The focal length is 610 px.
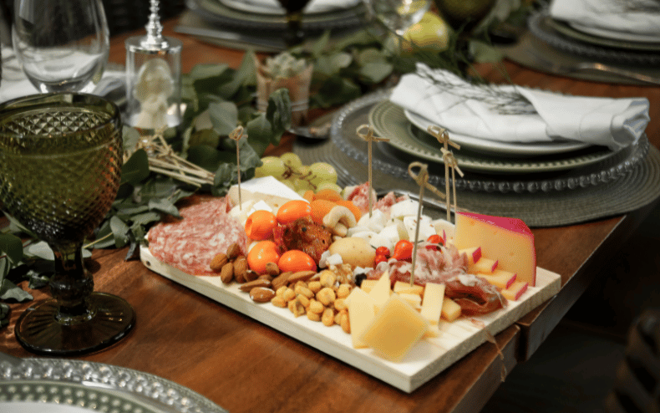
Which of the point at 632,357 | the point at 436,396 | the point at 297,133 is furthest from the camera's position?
the point at 297,133

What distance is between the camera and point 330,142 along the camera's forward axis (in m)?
1.12

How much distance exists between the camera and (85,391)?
0.49 meters

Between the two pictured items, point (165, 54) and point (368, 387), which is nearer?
point (368, 387)

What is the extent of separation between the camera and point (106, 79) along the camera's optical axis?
1.13 metres

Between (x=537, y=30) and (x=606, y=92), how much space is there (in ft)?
0.97

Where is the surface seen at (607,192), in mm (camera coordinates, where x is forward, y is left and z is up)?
(938, -429, 21)

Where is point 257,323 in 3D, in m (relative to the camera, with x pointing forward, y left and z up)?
(0.67, 0.08, -0.13)

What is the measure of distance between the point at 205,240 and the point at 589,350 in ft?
3.65

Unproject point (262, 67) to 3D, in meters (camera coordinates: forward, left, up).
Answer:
(1.18, 0.13, 0.27)

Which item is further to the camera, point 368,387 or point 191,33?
point 191,33

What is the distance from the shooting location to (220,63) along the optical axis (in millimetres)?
1264

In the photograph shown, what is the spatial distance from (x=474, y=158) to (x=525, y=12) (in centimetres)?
111

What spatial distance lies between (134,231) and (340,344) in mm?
342

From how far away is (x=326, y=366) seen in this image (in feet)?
1.98

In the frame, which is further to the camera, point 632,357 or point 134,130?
point 134,130

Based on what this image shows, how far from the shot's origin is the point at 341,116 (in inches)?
43.7

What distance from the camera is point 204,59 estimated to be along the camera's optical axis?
1.48 metres

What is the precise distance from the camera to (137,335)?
0.64 metres

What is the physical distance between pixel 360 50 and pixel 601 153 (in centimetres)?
72

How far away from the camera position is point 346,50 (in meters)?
1.52

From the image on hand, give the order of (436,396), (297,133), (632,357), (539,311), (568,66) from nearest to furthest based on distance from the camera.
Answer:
(632,357), (436,396), (539,311), (297,133), (568,66)

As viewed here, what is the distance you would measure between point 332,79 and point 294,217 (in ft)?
2.03
